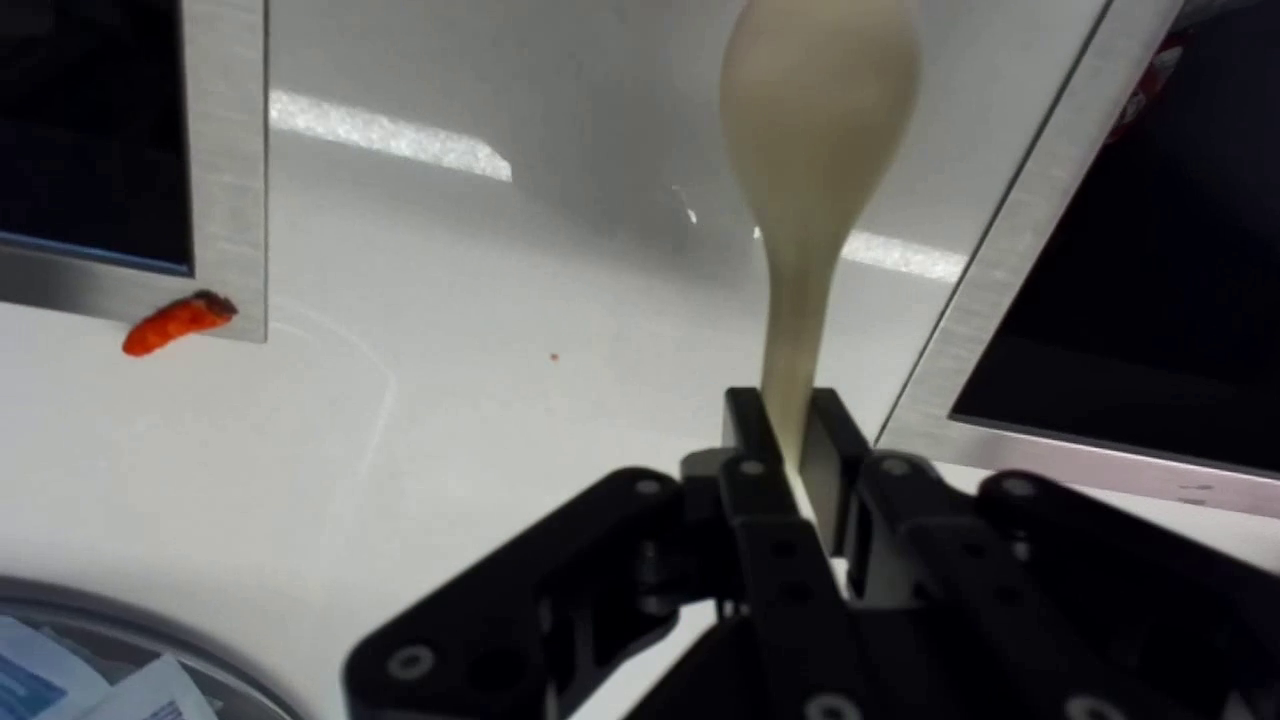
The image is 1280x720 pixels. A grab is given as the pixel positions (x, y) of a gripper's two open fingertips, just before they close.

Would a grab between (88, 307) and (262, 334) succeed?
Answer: No

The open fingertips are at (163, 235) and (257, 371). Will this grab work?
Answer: No

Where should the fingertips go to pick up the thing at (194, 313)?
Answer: [[152, 274], [197, 367]]

